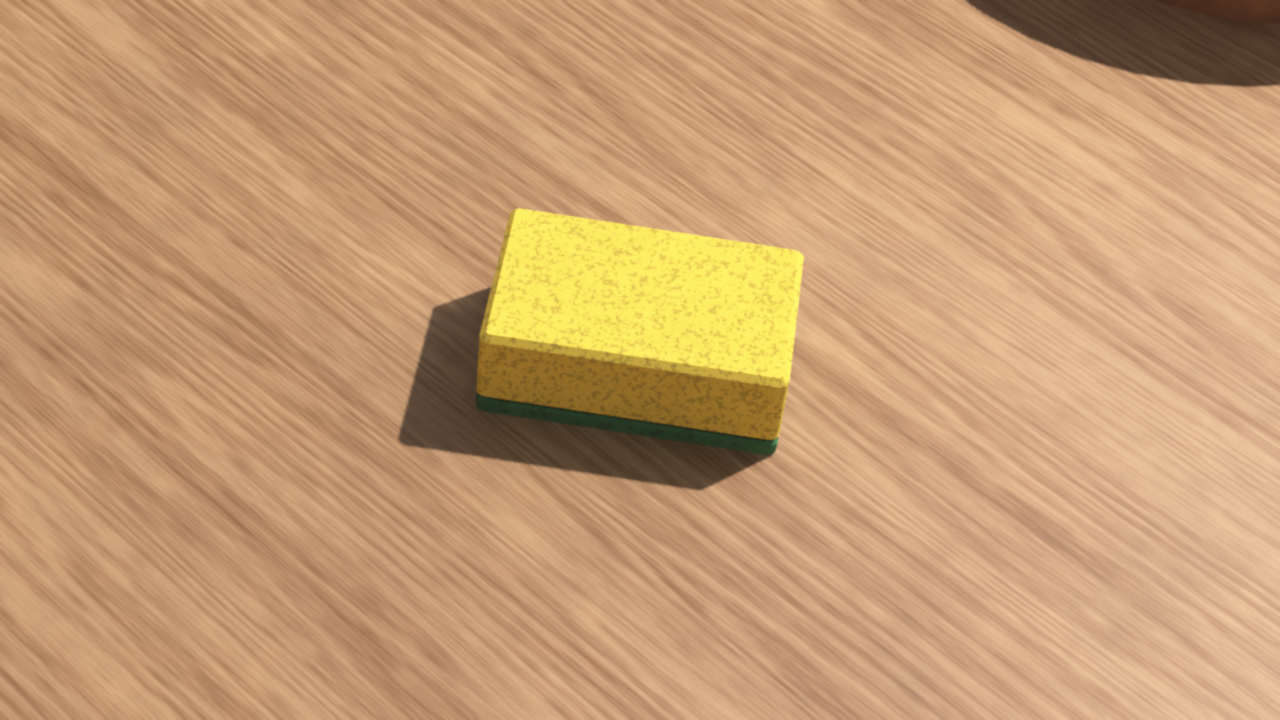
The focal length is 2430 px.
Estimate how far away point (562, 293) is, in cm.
75.5
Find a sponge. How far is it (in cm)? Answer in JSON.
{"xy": [640, 331], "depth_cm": 74.6}
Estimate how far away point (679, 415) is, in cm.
75.2
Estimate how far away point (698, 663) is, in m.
0.701
